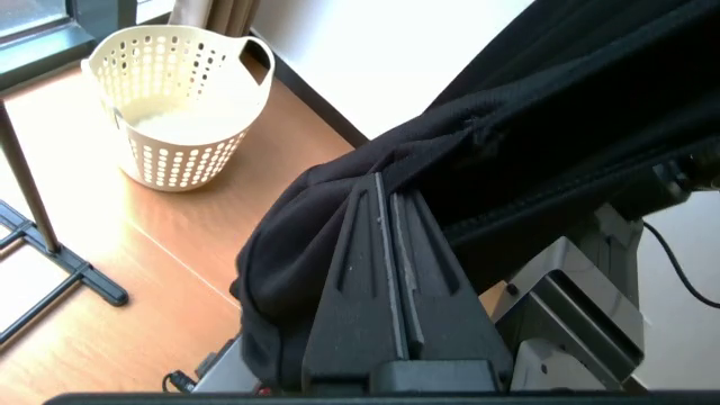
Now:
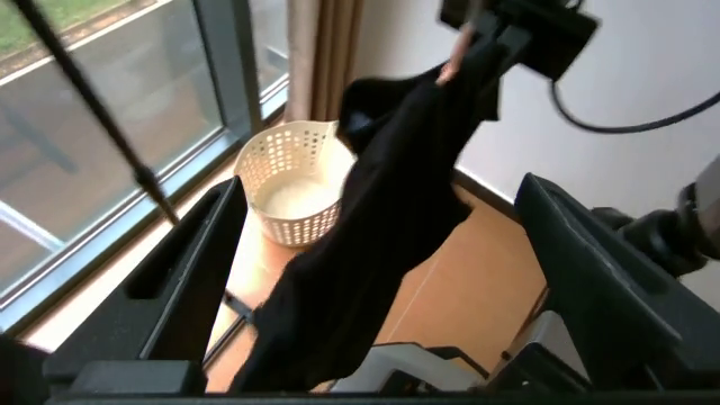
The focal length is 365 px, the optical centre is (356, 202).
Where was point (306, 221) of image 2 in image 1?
[193, 151]
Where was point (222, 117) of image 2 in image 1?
[67, 4]
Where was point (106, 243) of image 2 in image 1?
out of view
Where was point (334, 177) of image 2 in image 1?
[228, 113]
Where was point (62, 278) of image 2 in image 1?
out of view
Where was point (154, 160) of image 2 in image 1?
out of view
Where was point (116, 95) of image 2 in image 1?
out of view
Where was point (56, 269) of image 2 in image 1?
out of view
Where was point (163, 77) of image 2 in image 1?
out of view
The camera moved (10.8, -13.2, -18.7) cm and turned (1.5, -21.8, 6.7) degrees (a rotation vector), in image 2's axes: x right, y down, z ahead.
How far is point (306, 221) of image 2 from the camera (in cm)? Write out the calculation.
Same point in image 1: (193, 151)
Lens distortion: small
With the camera's turn undone = (193, 151) rotated by (-1.5, 21.8, -6.7) degrees = (338, 175)
Disparity in y = 175 − 221 = -46 px
Pixels from centre = 175 − 202 = -27 px
Depth = (focal length × move down − pixels from centre × move ahead) / disparity = (365 × (-13.2) − (-27) × (-18.7)) / (-46) = (-4818 − 504.9) / (-46) = -5322.9 / (-46) = 115.7 cm
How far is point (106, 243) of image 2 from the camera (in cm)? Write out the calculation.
Same point in image 1: out of view, so can't triangulate
Depth by eye ≈ 128.0 cm
